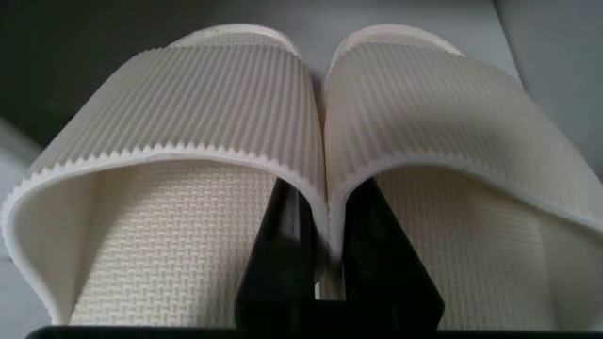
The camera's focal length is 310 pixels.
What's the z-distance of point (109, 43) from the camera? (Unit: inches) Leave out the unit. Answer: 8.7
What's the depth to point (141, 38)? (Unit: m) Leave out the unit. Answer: 0.226
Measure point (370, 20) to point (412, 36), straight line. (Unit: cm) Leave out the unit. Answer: 5.7
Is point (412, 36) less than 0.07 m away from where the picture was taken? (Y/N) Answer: N.
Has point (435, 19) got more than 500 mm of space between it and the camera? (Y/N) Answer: N.
